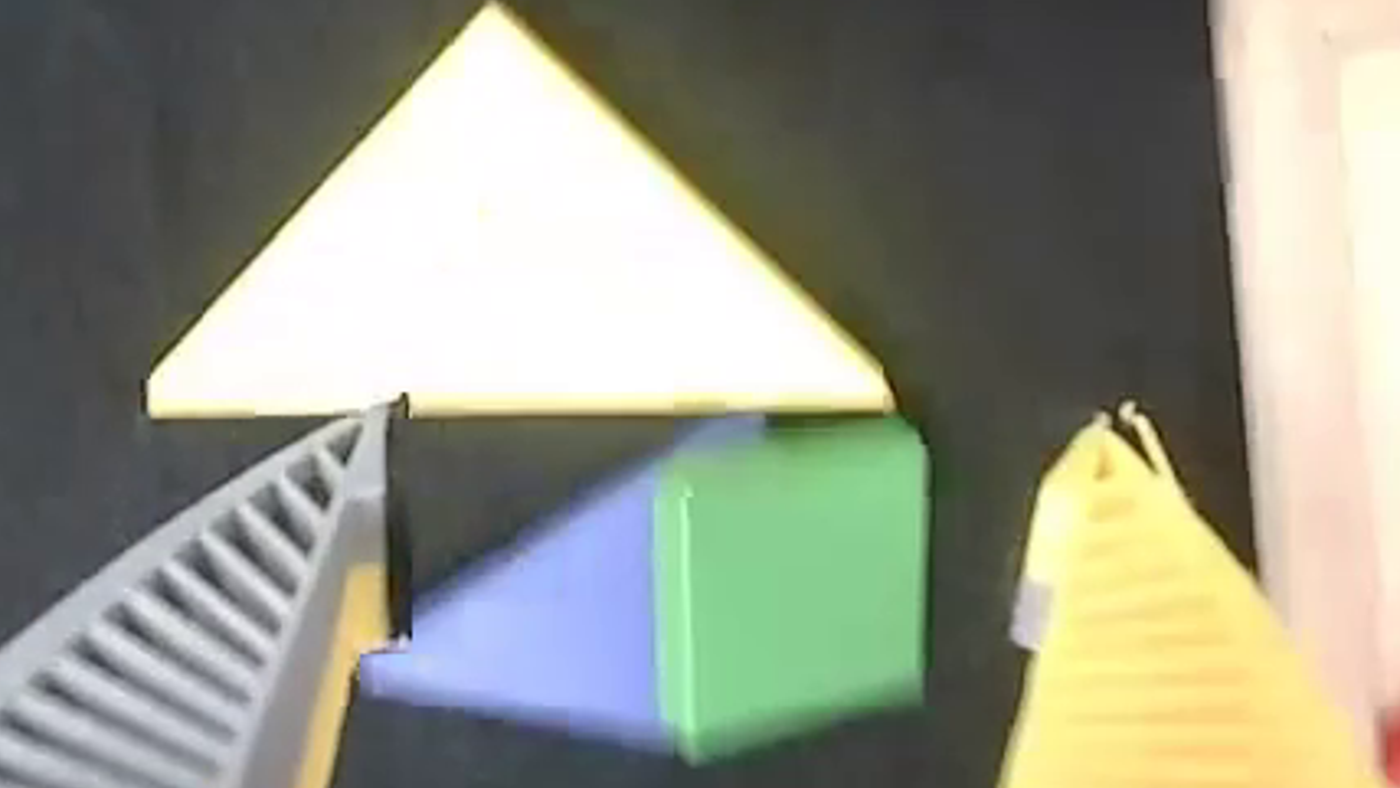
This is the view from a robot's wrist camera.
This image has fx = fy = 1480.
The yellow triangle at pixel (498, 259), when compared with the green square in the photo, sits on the left.
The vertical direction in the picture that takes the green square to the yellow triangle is up.
